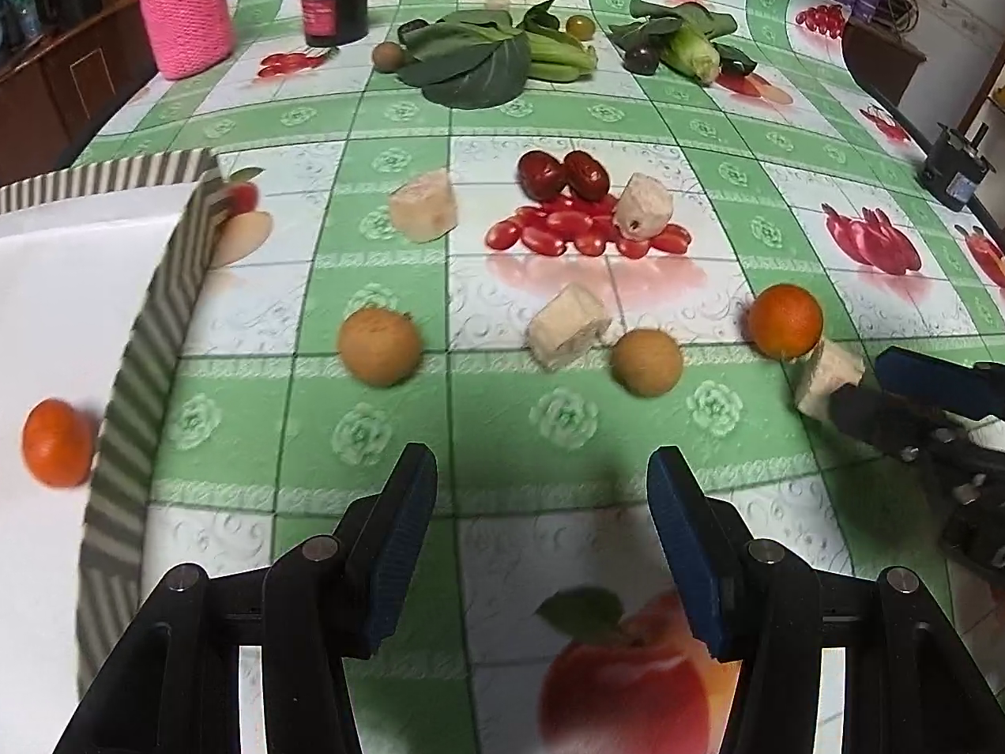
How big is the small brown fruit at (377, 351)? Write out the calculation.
Physical size ~ 2.5 cm
Edge pixels: (367, 383), (391, 310)
Apparent size = sqrt((391 - 367)**2 + (383 - 310)**2) = 77 px
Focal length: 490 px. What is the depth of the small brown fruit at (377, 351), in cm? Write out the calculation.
Distance = focal length * physical size / apparent size = 490 * 2.5 / 77 = 15.9 cm
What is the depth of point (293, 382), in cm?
15.7
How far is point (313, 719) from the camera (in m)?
0.042
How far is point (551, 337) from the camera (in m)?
0.158
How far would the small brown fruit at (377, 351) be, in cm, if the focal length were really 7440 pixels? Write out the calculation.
Distance = focal length * physical size / apparent size = 7440 * 2.5 / 77 = 241.6 cm
